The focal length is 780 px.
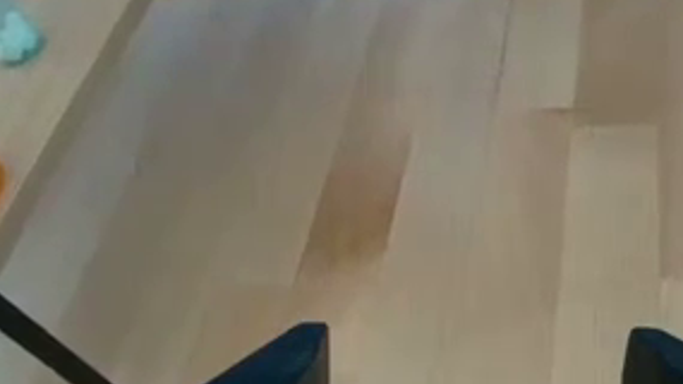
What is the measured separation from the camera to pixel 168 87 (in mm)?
571

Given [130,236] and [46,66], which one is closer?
[46,66]

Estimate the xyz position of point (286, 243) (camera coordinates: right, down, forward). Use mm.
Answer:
(-30, 30, 444)

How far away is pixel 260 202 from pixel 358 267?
8.5cm

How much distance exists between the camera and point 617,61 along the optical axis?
45.2 centimetres

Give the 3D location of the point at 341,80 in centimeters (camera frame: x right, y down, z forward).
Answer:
(0.1, -7.3, 51.7)

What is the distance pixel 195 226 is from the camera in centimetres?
47.5

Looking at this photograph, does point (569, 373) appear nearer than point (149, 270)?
Yes

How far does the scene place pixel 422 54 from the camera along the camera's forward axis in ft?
1.67

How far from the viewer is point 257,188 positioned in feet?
1.57

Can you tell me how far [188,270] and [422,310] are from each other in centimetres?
14.6

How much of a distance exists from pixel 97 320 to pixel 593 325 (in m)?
0.28

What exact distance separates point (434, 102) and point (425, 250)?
0.364 feet

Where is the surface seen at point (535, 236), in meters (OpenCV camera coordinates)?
(0.100, 0.023, 0.392)

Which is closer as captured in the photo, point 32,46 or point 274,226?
point 32,46

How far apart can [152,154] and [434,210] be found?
8.13 inches

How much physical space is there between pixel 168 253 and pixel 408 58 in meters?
0.20

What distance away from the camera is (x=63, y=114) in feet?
1.08

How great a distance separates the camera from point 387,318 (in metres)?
0.39

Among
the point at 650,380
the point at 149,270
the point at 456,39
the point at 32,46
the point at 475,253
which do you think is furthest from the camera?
the point at 456,39

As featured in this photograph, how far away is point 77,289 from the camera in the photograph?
0.47m

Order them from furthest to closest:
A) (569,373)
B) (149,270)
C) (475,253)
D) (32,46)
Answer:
(149,270) > (475,253) > (32,46) > (569,373)

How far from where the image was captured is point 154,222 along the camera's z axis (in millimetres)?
487
